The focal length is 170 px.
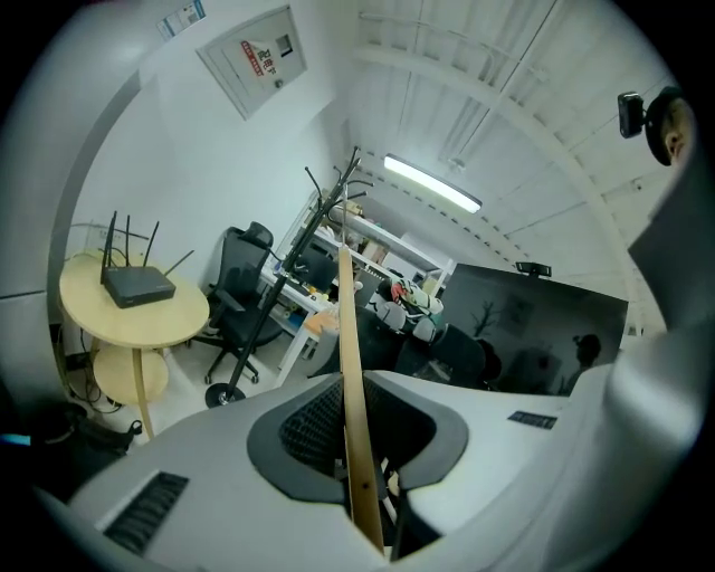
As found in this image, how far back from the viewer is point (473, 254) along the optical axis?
8.838 ft

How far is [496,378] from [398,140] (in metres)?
2.569

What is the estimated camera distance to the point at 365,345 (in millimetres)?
870

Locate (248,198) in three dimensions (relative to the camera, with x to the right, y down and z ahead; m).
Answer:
(-0.809, -0.632, 1.071)

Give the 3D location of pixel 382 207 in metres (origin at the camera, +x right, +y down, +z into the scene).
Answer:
(0.470, -1.312, 2.796)

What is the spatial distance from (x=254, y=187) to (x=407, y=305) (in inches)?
52.44

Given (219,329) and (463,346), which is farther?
(219,329)

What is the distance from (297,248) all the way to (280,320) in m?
1.688

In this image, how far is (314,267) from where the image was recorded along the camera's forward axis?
1850mm

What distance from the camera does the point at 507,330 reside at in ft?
2.568

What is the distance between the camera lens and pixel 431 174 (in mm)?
1515

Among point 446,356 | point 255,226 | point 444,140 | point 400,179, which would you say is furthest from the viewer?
point 400,179

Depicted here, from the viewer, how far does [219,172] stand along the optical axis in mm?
691

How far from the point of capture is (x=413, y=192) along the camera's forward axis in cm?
259.6

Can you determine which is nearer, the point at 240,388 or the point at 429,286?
the point at 240,388

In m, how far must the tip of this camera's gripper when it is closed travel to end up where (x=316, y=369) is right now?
0.999

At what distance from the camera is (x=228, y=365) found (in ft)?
3.648

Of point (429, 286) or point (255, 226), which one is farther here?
point (429, 286)

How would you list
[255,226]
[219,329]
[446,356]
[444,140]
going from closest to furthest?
[446,356] → [219,329] → [255,226] → [444,140]

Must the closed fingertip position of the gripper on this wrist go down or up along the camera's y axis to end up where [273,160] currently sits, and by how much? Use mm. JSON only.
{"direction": "up", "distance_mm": 1005}

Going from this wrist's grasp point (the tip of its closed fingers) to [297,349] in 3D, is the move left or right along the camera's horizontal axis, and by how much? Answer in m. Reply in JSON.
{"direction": "left", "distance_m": 0.391}

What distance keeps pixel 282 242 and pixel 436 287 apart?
206.8 cm

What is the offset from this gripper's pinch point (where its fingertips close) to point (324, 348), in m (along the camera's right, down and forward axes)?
(-0.187, 0.327, 0.809)

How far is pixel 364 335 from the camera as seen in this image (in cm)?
87.6

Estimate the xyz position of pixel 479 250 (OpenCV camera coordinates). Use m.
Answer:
(2.289, -0.574, 2.679)

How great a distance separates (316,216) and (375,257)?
1.625 m

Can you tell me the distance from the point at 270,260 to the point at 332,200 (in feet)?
4.755
